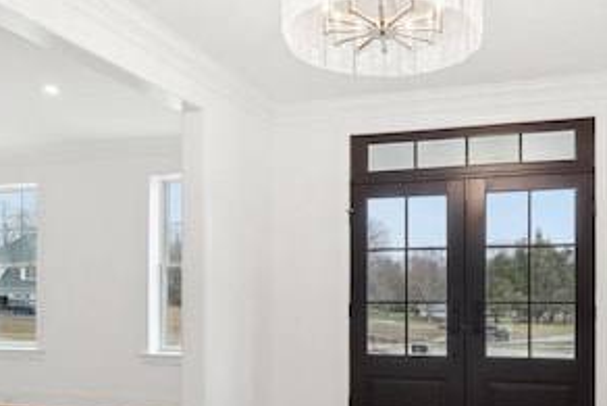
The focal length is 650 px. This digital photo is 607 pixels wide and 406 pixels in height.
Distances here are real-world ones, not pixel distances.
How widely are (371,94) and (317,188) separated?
91 centimetres

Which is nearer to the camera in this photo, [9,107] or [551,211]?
[551,211]

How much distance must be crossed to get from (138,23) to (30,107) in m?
2.55

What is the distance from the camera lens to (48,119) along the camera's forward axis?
6600mm

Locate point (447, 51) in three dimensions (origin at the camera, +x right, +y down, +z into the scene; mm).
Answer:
(681, -689, 3079)

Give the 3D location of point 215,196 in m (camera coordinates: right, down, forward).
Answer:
(-0.62, -0.02, 4.90)

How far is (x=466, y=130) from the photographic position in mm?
5289

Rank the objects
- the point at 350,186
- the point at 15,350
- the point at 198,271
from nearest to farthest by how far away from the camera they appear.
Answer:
the point at 198,271
the point at 350,186
the point at 15,350

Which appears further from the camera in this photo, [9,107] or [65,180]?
[65,180]

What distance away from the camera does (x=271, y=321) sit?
18.5 ft

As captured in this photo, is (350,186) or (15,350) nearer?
(350,186)

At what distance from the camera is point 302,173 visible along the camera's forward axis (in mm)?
5794

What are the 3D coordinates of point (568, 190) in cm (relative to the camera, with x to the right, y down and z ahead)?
(208, -9, 494)

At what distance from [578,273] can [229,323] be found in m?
2.72

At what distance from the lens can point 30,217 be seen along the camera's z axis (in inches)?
315

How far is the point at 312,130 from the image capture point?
579cm

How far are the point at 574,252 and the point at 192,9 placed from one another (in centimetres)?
321

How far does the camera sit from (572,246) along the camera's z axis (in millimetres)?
4863

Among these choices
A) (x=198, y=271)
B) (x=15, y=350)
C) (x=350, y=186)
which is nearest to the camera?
(x=198, y=271)

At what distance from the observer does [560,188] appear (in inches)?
196

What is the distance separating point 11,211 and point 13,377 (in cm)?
194

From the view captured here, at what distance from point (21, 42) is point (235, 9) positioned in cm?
158

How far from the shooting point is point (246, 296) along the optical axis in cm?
525
